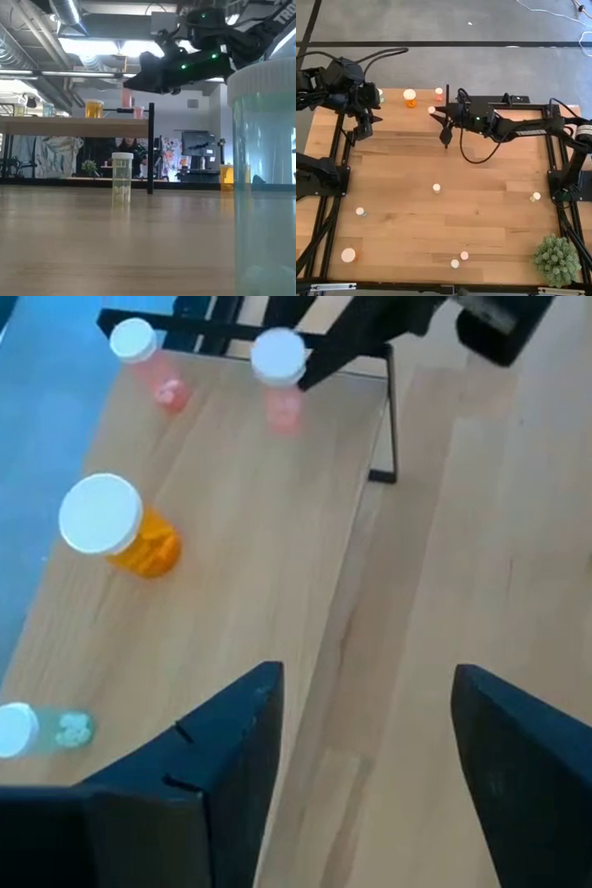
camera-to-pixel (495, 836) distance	84 millimetres
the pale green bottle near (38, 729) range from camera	285 millimetres
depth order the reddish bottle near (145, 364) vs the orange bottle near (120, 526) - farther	The reddish bottle
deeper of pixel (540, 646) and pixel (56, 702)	Pixel (540, 646)
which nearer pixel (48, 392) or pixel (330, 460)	Pixel (330, 460)
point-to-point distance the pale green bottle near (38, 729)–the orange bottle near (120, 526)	115 millimetres
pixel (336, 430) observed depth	352 millimetres
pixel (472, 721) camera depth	92 millimetres
